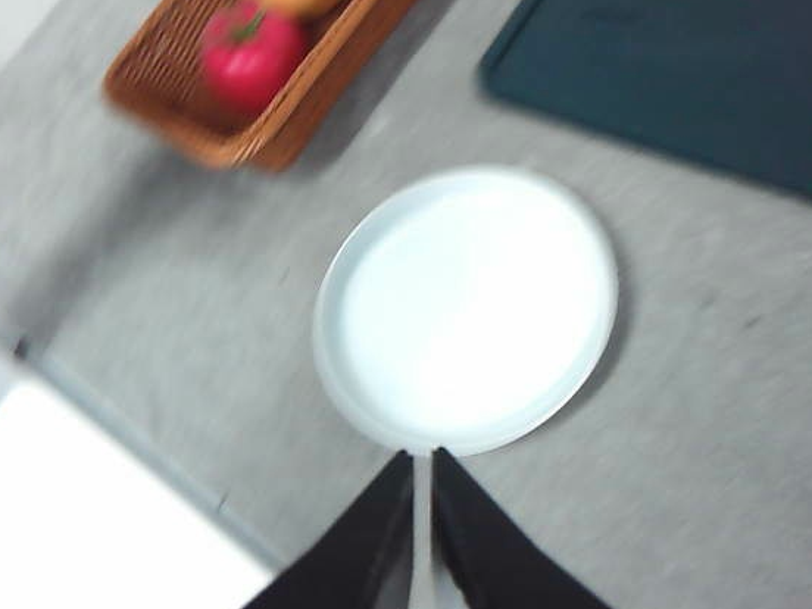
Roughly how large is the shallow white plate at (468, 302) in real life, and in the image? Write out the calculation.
Actual span ≈ 18.8 cm
Opposite edges: (353, 423), (575, 201)
Span in the image = √((575 − 353)² + (423 − 201)²) = 314 px
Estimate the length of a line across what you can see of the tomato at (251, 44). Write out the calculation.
Actual span ≈ 7.4 cm
Opposite edges: (216, 96), (274, 13)
Span in the image = √((274 − 216)² + (96 − 13)²) = 101 px
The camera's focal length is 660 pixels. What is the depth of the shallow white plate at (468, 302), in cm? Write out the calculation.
Depth = focal length × actual span ÷ span in the image = 660 × 18.8 ÷ 314 = 39.5 cm
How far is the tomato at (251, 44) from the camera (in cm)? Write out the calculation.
Depth = focal length × actual span ÷ span in the image = 660 × 7.4 ÷ 101 = 48.4 cm
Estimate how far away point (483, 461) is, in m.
0.373
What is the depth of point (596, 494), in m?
0.346
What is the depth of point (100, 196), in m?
0.574
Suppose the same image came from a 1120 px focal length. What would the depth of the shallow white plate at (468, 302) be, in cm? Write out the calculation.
Depth = focal length × actual span ÷ span in the image = 1120 × 18.8 ÷ 314 = 67.1 cm
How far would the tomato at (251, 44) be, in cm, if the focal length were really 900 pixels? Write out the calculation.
Depth = focal length × actual span ÷ span in the image = 900 × 7.4 ÷ 101 = 65.9 cm
